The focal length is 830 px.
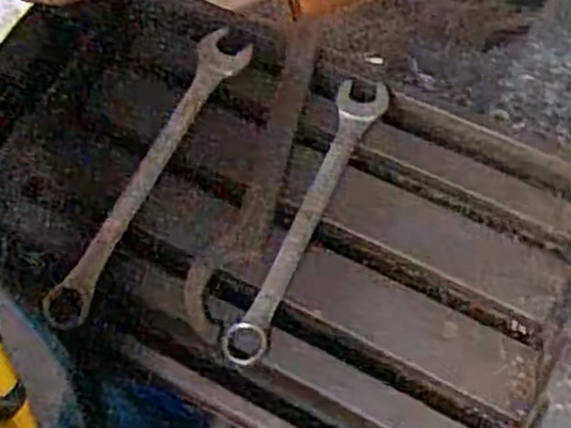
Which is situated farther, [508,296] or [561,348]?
[508,296]

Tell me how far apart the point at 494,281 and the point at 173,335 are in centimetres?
21.1

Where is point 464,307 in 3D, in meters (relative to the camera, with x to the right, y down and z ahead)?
(0.116, 0.061, 0.528)

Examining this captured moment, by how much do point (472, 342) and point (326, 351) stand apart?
0.093 m

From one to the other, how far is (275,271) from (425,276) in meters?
0.099

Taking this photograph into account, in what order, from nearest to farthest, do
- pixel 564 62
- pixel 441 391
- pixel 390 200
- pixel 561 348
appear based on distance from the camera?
pixel 561 348 → pixel 441 391 → pixel 390 200 → pixel 564 62

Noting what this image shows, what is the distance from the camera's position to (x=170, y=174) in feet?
1.929

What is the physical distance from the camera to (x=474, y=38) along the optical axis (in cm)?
82.2

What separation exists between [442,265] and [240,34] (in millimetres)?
237

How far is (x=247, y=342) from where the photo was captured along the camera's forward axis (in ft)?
1.728

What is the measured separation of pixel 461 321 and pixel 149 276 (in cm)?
20.6

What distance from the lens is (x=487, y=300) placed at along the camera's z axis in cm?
52.7

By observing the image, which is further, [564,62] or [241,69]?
[564,62]

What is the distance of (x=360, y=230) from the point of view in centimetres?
56.0

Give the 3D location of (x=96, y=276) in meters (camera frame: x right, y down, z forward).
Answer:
(-0.124, 0.042, 0.551)

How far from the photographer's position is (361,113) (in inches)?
23.20

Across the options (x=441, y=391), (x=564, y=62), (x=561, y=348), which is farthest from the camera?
(x=564, y=62)

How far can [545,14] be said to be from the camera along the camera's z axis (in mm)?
795

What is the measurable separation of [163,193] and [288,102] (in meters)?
0.113

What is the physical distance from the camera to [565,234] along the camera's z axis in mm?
538

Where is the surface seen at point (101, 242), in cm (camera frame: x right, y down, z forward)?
(-12.3, 2.0, 56.4)

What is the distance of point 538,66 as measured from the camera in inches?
31.16

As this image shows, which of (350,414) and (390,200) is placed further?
(390,200)
